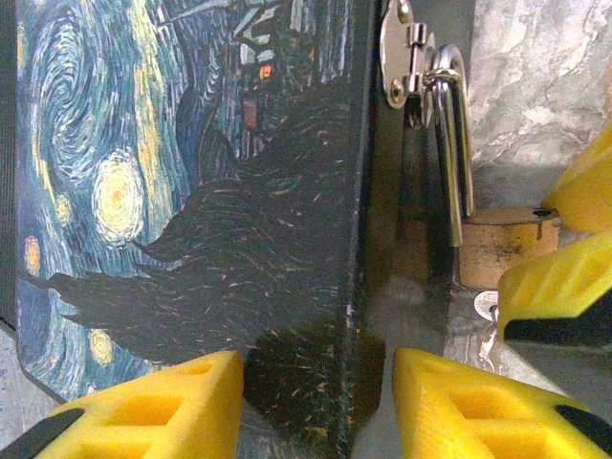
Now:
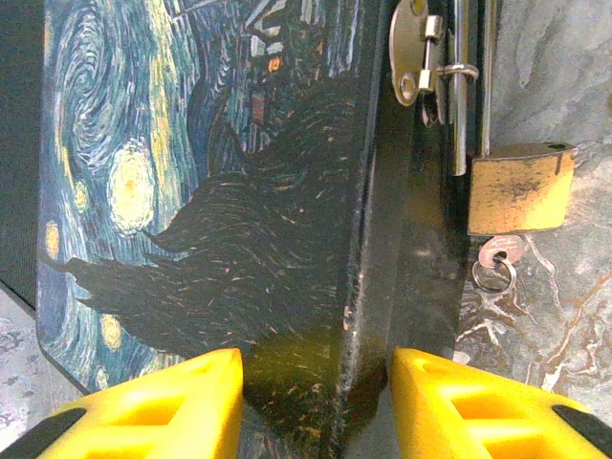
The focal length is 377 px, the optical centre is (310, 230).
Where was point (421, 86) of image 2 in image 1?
moved
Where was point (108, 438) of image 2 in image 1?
on the gripper
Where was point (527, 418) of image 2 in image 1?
on the gripper
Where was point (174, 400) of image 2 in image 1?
on the gripper
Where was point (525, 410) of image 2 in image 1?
on the gripper
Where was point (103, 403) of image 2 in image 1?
on the gripper
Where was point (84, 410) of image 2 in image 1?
on the gripper
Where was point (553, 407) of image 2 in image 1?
on the gripper
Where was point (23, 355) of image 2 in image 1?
out of view
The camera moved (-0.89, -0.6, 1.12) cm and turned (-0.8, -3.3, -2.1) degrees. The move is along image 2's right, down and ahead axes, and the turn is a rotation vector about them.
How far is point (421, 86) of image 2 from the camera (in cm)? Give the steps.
Match in image 1: it moved, so can't triangulate
Depth by eye ≈ 7.9 cm
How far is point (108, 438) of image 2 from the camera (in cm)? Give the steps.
Match in image 1: it moves with the camera, so can't triangulate
Depth by eye ≈ 5.7 cm
